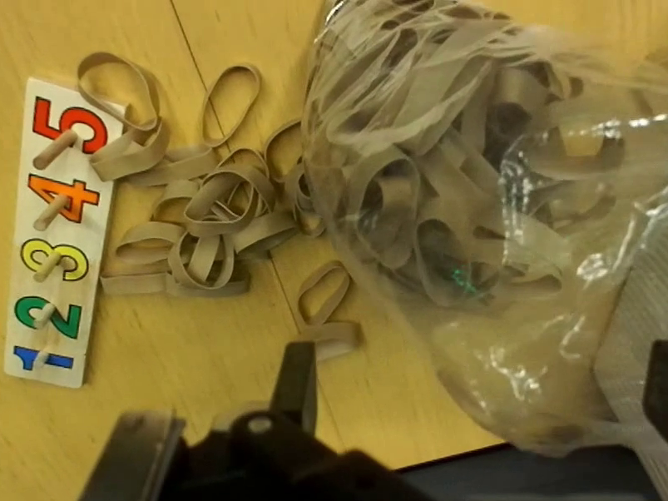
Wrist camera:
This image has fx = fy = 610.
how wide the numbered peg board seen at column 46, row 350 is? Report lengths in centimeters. Best guess: 5.4 centimeters.
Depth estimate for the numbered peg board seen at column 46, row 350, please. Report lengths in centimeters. Roughly 42.9 centimeters.
